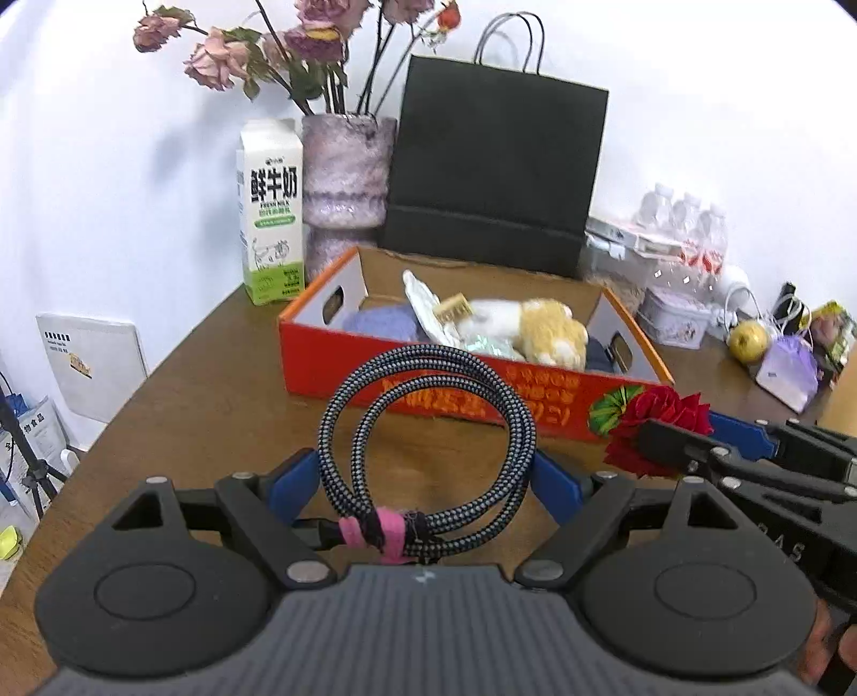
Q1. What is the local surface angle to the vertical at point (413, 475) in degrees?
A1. 90

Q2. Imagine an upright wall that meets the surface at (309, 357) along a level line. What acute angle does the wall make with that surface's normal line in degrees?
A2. 87

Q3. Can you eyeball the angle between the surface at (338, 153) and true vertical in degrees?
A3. 1

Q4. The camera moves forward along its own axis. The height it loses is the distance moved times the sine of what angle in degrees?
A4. 30

